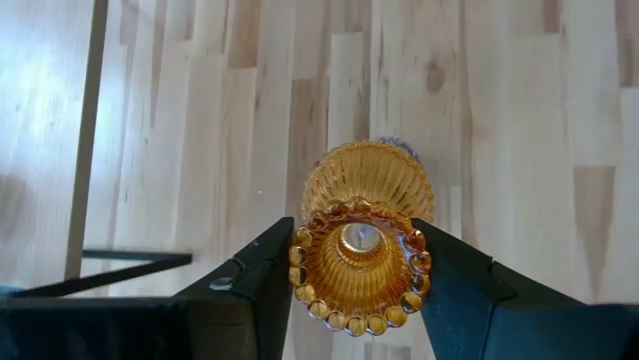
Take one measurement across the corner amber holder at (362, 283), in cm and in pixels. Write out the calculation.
True span ≈ 3.6 cm
Opposite edges: (294, 235), (425, 242)
Span in the image = √((425 - 294)² + (242 - 235)²) = 131 px
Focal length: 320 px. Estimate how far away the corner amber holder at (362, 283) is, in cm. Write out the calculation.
Depth = focal length × true span / span in the image = 320 × 3.6 / 131 = 8.8 cm
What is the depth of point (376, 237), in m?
0.09
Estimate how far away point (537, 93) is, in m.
0.30
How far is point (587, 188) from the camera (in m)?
0.28
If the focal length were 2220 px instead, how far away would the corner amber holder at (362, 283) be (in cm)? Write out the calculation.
Depth = focal length × true span / span in the image = 2220 × 3.6 / 131 = 61.0 cm
